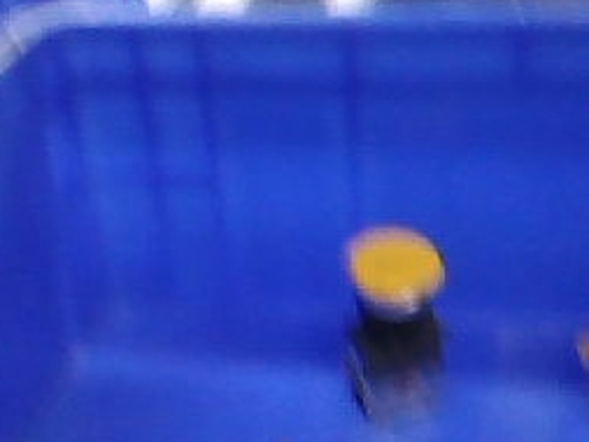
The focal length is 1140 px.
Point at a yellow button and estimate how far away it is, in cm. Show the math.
Position in the image: (394, 261)
Opposite edges: (350, 267), (443, 267)
Span in pixels = 443 - 350 = 93 px
True span ≈ 3.6 cm
Distance = focal length · true span / span in pixels = 1140 · 3.6 / 93 = 44.1 cm
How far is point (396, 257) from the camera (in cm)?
44.3
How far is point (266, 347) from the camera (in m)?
0.52
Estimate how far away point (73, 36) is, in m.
0.48
